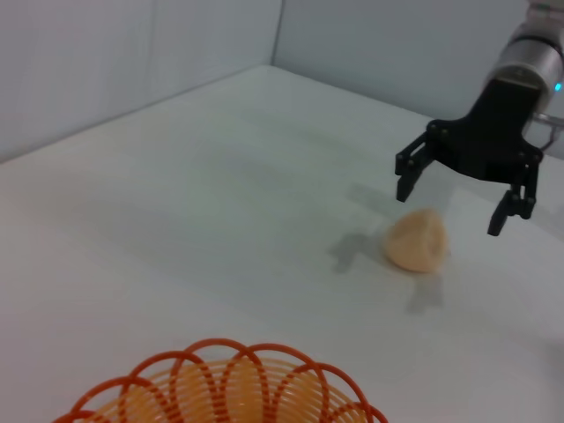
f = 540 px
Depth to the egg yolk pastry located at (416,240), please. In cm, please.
Its depth is about 44.4 centimeters.
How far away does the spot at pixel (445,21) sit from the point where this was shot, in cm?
The camera is 76.9 centimeters from the spot at pixel (445,21).
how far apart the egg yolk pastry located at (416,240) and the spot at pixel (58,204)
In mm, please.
About 285 millimeters, straight-line.
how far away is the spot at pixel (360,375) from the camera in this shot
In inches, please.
It's 13.1 inches away.
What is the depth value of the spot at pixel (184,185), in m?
About 0.482 meters.
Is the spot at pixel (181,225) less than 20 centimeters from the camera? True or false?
false
